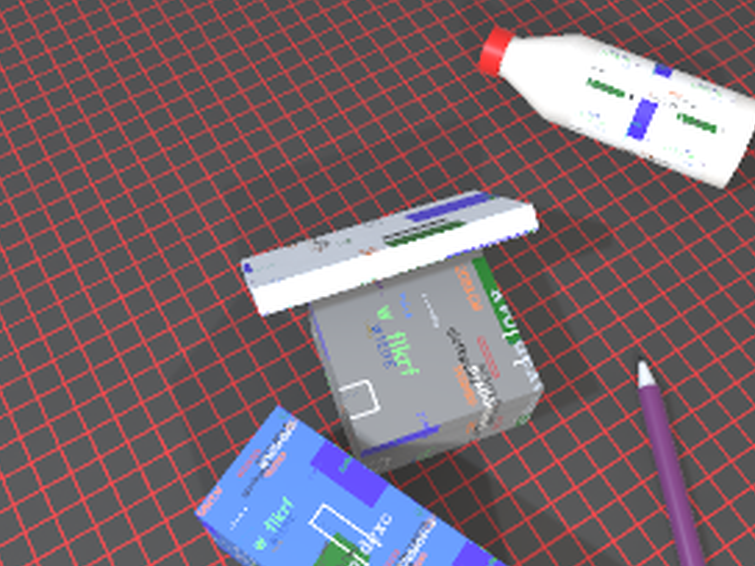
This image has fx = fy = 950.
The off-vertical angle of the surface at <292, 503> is 90 degrees.
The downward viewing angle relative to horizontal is 65 degrees.
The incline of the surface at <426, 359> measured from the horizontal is 0 degrees.
